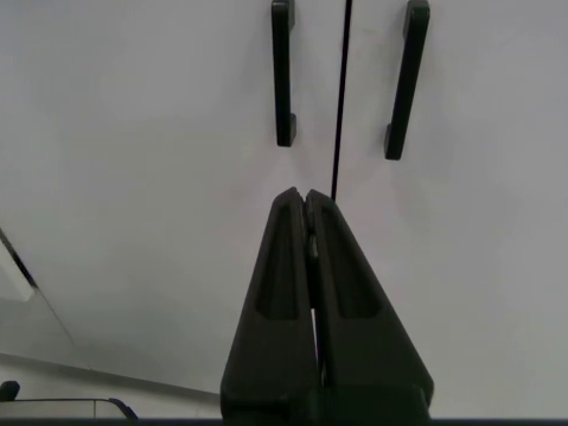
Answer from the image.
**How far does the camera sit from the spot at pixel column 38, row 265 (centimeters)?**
47.6

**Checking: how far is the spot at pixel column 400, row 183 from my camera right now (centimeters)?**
31.3

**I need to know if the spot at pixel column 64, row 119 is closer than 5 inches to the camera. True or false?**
False.

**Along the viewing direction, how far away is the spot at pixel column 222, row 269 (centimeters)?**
41.4

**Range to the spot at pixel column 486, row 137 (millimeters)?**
278

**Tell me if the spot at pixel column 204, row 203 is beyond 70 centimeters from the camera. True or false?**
False.

